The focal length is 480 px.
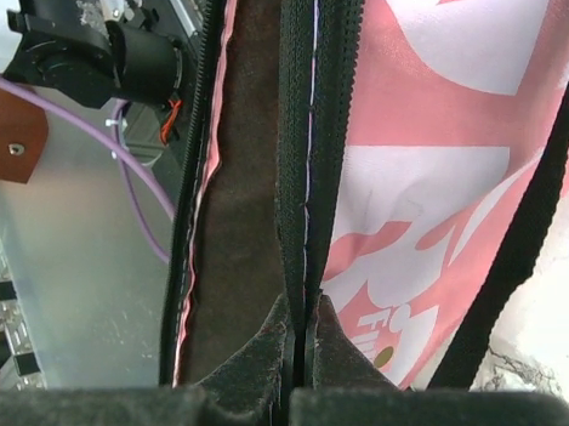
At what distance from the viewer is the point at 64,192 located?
0.61 metres

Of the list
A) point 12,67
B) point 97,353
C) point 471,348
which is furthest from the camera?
point 97,353

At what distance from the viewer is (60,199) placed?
24.50 inches

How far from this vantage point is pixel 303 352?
9.4 centimetres

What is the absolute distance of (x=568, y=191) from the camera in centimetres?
24.0

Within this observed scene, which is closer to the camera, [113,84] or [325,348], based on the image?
[325,348]

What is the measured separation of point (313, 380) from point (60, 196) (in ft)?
2.02

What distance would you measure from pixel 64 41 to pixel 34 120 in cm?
32.3

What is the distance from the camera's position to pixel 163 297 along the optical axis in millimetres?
481

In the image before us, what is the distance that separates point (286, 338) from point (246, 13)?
94 mm

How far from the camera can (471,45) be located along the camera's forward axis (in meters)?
0.13

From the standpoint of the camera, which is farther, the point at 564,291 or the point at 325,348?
the point at 564,291

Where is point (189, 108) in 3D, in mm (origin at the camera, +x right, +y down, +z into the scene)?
(-84, -93, 442)

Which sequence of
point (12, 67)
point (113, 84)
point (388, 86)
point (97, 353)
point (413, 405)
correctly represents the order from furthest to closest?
point (97, 353)
point (113, 84)
point (12, 67)
point (388, 86)
point (413, 405)

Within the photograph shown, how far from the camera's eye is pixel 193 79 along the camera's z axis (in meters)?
0.44

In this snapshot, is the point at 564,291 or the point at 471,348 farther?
the point at 471,348

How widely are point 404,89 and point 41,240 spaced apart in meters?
0.65

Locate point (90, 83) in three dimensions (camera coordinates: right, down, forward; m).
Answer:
(-0.148, -0.099, 0.383)

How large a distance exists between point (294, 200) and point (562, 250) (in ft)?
0.68

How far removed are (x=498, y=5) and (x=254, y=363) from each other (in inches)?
4.48

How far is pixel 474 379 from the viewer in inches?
10.71

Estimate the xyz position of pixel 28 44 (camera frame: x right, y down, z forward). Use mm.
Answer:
(-170, -112, 338)

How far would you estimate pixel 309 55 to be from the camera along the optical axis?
0.292 feet
